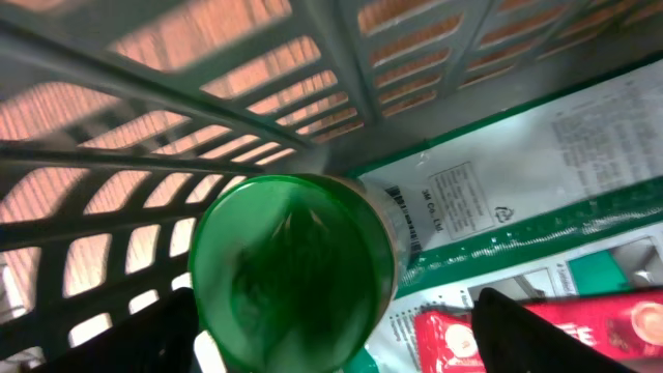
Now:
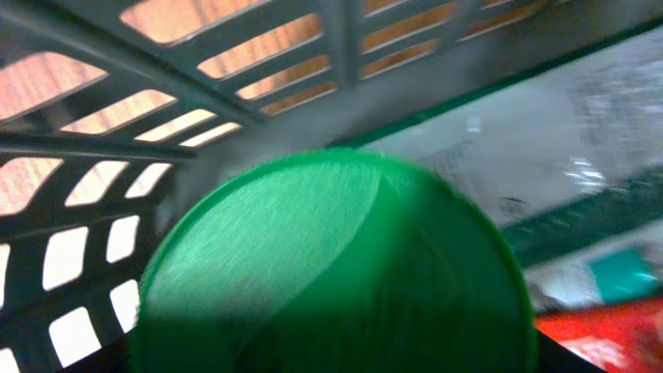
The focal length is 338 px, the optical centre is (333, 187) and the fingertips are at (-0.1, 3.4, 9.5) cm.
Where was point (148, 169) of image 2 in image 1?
[232, 179]
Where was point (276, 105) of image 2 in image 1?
[321, 136]
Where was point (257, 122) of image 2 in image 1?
[307, 148]
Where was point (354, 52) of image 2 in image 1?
[375, 103]
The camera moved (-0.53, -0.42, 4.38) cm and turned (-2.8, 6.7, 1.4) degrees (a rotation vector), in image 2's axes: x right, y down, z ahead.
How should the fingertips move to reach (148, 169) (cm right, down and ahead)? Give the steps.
Same point in image 1: (232, 179)
Lens distortion: small
Corrected for the turn = (232, 179) rotated by (2.8, -6.7, -1.4) degrees = (187, 165)
Parallax in x = 187 - 148 = 39 px
Pixels from centre = 187 - 333 = -146 px
Depth = (focal length * move right - pixels from centre * move ahead) / parallax = (338 * (-0.53) - (-146) * 4.38) / 39 = (-179.14 - (-639.48)) / 39 = 460.34 / 39 = 11.8 cm
Right of the camera = (x - centre x) * depth / focal length = (148 - 333) * 11.8 / 338 = -6.5 cm
Down from the camera = (y - centre y) * depth / focal length = (169 - 187) * 11.8 / 338 = -0.6 cm
Offset = (right, down, depth) - fingertips = (-6.5, -0.6, 11.8) - (-0.1, 3.4, 9.5) = (-6.4, -4.0, 2.3) cm
Between the fingers? no
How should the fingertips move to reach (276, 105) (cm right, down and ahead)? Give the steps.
Same point in image 1: (321, 136)
Lens distortion: small, but the parallax is too slight for a reliable depth
Depth by eye ≈ 11.2 cm
Right of the camera = (x - centre x) * depth / focal length = (276 - 333) * 11.2 / 338 = -1.9 cm
Down from the camera = (y - centre y) * depth / focal length = (105 - 187) * 11.2 / 338 = -2.7 cm
Offset = (right, down, depth) - fingertips = (-1.9, -2.7, 11.2) - (-0.1, 3.4, 9.5) = (-1.8, -6.1, 1.7) cm
Between the fingers? no
